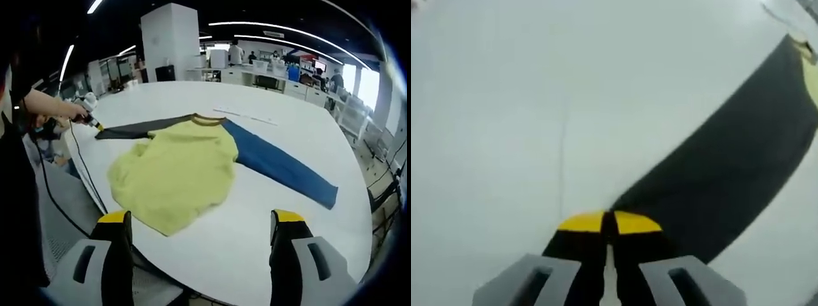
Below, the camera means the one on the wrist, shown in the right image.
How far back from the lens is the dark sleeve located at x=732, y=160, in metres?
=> About 0.139 metres.
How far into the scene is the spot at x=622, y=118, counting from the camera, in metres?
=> About 0.155 metres.
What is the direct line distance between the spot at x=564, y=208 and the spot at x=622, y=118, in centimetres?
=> About 8.4 centimetres.
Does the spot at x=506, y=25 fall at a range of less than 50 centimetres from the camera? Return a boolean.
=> True
